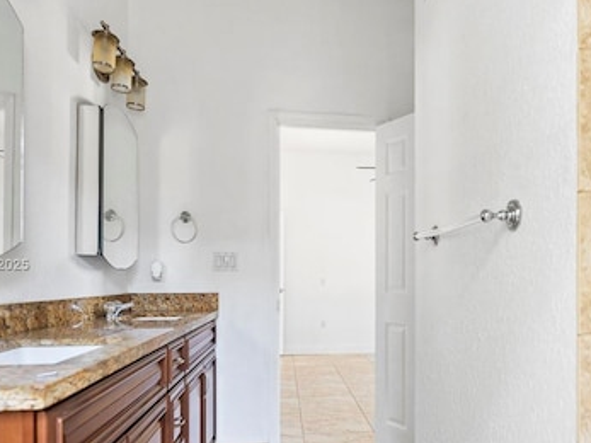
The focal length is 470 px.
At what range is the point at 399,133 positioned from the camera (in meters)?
2.82

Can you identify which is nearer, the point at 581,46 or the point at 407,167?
the point at 581,46

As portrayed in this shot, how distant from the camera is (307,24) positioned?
3124 millimetres

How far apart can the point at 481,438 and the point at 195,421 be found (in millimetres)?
1450

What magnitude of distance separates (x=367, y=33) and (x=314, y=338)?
4081mm

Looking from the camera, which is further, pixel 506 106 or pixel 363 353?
pixel 363 353

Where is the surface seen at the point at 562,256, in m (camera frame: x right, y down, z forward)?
(0.51, 0.07, 0.83)

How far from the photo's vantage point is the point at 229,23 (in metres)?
3.09

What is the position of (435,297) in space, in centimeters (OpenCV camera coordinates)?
(50, 27, 160)

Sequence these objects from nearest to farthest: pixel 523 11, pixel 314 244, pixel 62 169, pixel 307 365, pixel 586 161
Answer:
pixel 586 161 < pixel 523 11 < pixel 62 169 < pixel 307 365 < pixel 314 244

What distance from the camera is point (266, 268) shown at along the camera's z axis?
2.92 m

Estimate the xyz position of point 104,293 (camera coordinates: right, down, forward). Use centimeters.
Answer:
(-96, 39, 256)

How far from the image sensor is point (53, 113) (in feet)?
7.03

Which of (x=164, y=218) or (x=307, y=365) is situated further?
(x=307, y=365)

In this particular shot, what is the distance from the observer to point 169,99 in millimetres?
3018

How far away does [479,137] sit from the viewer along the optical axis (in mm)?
1240

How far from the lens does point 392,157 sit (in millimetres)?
2860

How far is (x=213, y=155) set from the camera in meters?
2.99

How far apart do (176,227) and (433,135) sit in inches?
69.3

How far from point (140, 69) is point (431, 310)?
2.31 metres

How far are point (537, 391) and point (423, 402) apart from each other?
0.87 meters

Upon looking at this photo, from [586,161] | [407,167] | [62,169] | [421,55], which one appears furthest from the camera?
[407,167]

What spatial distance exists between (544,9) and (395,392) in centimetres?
224
